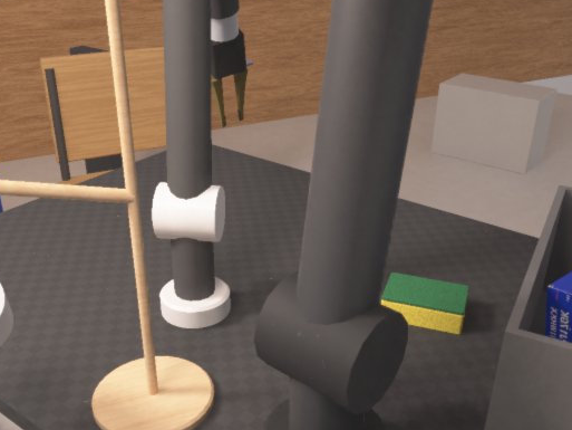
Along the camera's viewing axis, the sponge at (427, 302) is 90.5 cm out.
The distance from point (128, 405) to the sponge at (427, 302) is 42.1 cm.
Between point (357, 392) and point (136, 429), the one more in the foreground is point (357, 392).
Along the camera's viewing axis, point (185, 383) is 78.0 cm out.
